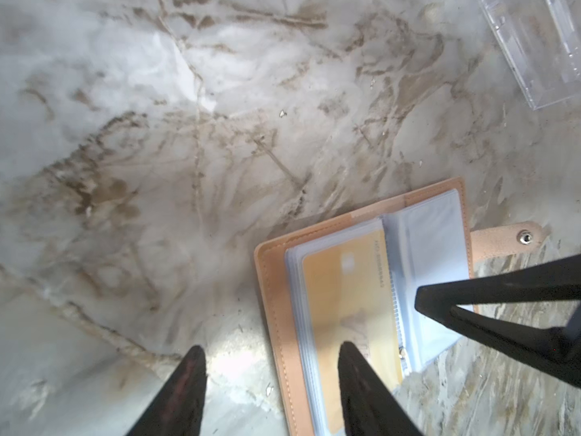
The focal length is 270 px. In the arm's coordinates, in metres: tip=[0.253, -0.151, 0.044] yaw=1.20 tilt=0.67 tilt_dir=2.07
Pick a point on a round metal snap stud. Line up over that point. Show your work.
Round metal snap stud: at (526, 238)
Going straight down, the gripper lands at: (240, 325)
Error right in the picture ≈ 0.205 m
Error up in the picture ≈ 0.030 m
Picture right, in the arm's axes = (cos(yaw), sin(yaw)) = (cos(1.20), sin(1.20)) = (0.362, 0.932)
Picture up, in the arm's axes = (-sin(yaw), cos(yaw)) = (-0.932, 0.362)
Move = error right * picture right + error up * picture up = 0.205 * (0.362, 0.932) + 0.030 * (-0.932, 0.362) = (0.046, 0.202) m
New position = tip + move = (0.253, -0.151) + (0.046, 0.202) = (0.299, 0.051) m
Distance to move = sqrt(0.046^2 + 0.202^2) = 0.207 m
Lined up already (within 0.02 m)? 0.207 >= 0.02, so no
